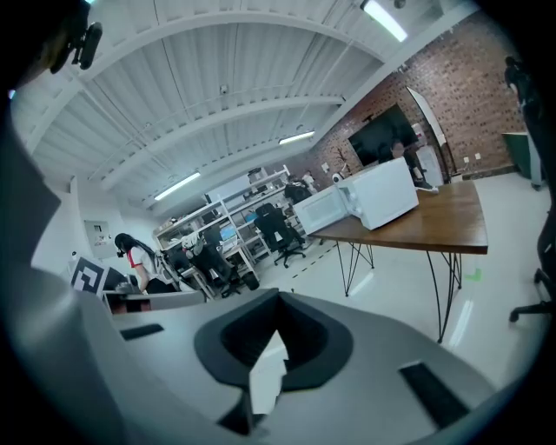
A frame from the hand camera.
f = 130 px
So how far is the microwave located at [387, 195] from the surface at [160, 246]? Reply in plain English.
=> Somewhere around 4.11 m.
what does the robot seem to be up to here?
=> something with the microwave, maybe shutting its door
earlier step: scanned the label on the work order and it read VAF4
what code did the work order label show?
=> VAF4
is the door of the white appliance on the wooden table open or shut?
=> wide open
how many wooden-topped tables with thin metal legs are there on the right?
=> there's one wooden-topped table.
